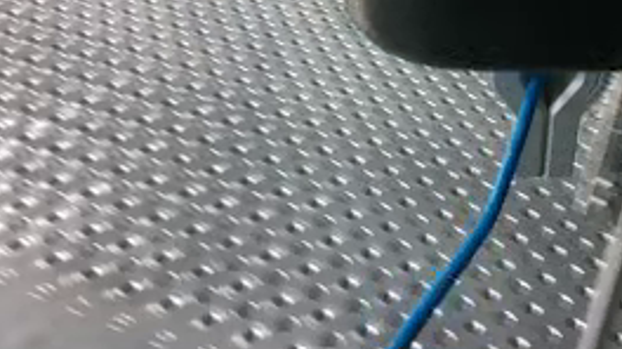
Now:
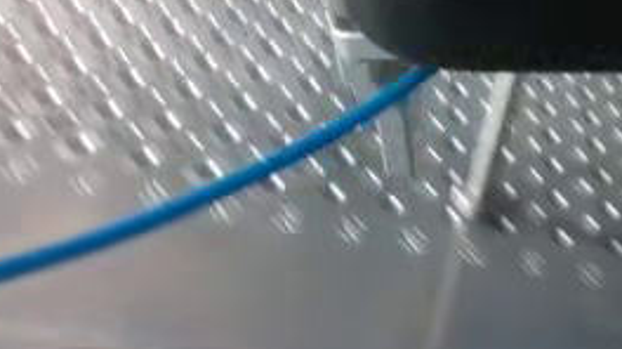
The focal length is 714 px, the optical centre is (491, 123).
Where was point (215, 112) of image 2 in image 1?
[366, 308]
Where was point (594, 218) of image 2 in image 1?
out of view
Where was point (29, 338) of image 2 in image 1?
out of view
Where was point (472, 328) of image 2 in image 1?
out of view
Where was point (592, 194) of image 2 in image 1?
out of view
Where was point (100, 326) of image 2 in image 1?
out of view
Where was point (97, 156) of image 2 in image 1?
out of view
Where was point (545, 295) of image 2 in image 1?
out of view
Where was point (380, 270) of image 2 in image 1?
out of view
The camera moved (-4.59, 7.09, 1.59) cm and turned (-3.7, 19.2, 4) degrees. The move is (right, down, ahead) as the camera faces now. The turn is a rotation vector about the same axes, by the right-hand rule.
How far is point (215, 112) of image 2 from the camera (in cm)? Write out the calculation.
Match in image 1: (366, 308)
Lens distortion: small
Corrected for the turn = (366, 308) rotated by (3.7, -19.2, -4) degrees = (112, 297)
Shift in y = 297 - 112 = 185 px
Pixels from centre = 297 - 123 = 174 px
Depth = (focal length × move down - pixels from centre × move ahead) / shift = (714 × 7.09 - 174 × 1.59) / 185 = (5062.26 - 276.66) / 185 = 4785.6 / 185 = 25.9 cm
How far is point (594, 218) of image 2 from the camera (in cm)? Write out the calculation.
Match in image 1: out of view, so can't triangulate
Depth by eye ≈ 26.2 cm
